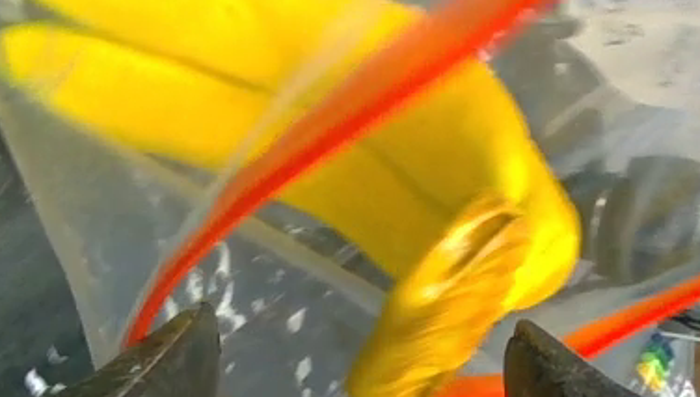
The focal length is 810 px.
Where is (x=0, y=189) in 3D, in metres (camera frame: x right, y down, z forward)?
(-0.126, -0.003, 0.293)

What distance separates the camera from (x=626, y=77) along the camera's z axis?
169 mm

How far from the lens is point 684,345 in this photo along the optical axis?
0.85 meters

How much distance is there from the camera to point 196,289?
0.37 metres

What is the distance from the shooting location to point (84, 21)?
221mm

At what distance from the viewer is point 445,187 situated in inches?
7.06

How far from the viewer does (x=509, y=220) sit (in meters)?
0.17

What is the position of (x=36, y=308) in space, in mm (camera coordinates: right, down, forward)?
(-121, 43, 312)

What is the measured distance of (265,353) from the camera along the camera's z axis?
1.348 ft

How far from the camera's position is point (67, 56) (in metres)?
0.22

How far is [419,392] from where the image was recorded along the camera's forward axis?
0.543 ft
